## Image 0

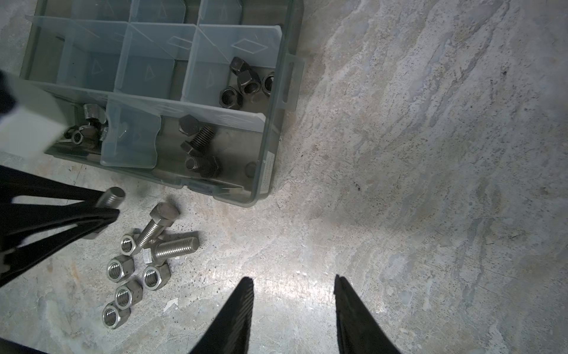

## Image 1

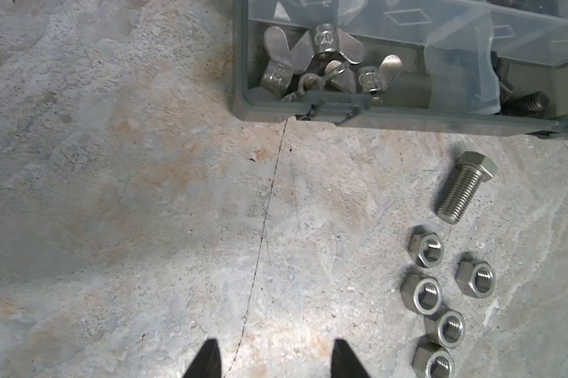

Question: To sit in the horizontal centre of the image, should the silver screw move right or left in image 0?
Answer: right

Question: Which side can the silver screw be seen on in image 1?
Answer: right

